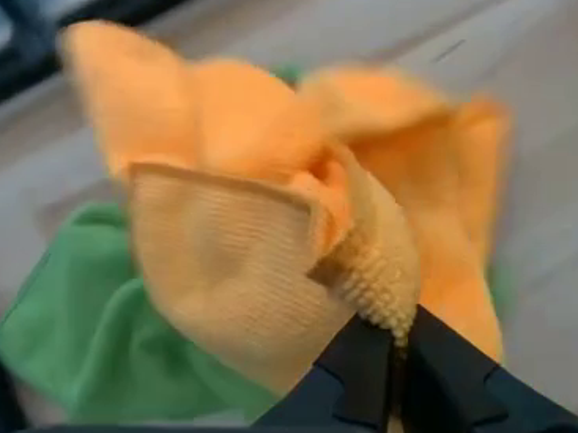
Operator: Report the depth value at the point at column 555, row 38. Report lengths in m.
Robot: 0.301 metres
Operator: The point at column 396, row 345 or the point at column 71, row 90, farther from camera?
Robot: The point at column 71, row 90
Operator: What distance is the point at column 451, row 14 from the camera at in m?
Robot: 0.313 metres
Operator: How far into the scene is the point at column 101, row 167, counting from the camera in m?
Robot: 0.324 metres
